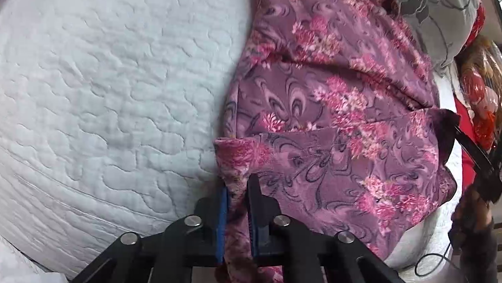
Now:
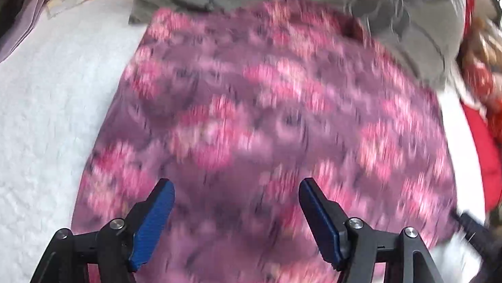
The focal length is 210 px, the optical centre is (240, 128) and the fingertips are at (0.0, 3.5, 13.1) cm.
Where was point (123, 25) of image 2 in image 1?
out of view
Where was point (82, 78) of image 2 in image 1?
out of view
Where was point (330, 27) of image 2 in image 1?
out of view
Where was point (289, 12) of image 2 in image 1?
out of view
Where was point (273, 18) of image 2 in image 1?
out of view
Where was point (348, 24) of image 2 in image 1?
[387, 1]
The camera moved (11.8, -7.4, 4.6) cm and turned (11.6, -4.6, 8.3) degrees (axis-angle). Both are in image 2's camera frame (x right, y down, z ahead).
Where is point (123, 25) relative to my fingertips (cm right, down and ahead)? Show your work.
Match in image 1: out of view, so can't triangulate
Depth by eye ≈ 22.8 cm
Right of the camera ≈ -15.8 cm
Down from the camera ≈ -14.0 cm
Offset = (right, down, depth) − fingertips = (-15.8, -14.0, 22.8) − (0.0, 3.5, 13.1) = (-15.8, -17.5, 9.7) cm
Between the fingers? no
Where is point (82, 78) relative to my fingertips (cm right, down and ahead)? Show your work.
Match in image 1: out of view, so can't triangulate
Depth by eye ≈ 17.3 cm
Right of the camera ≈ -16.9 cm
Down from the camera ≈ -5.3 cm
Offset = (right, down, depth) − fingertips = (-16.9, -5.3, 17.3) − (0.0, 3.5, 13.1) = (-16.9, -8.8, 4.2) cm
Between the fingers? no
